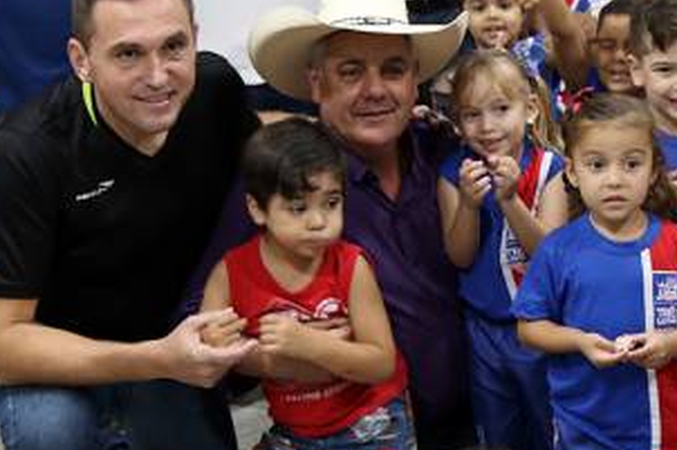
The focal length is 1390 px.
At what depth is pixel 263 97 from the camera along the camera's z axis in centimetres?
299

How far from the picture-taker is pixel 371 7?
8.00 ft

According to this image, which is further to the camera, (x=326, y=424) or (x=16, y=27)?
(x=16, y=27)

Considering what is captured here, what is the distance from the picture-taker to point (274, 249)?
7.78 ft

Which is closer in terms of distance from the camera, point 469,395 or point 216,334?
point 216,334

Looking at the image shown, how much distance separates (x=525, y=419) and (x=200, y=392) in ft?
2.00

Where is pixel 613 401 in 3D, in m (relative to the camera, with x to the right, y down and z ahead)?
(0.44, 0.29, 2.21)

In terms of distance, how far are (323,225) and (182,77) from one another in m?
0.35

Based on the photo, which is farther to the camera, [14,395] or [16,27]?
[16,27]

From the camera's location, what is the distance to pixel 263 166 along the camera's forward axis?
2287mm

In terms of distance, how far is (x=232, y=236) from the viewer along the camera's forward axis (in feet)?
8.45

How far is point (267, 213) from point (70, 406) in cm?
49

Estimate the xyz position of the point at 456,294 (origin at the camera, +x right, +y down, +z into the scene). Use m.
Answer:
(0.22, 0.13, 2.61)

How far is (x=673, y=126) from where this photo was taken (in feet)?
8.02

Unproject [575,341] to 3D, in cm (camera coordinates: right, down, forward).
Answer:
(37, 18, 218)

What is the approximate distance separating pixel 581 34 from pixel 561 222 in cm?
89

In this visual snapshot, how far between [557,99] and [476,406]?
31.7 inches

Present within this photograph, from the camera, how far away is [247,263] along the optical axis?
2385 millimetres

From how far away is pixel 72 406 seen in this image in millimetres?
2472

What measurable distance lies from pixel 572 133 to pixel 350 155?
0.46 meters

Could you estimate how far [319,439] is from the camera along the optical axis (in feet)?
7.93
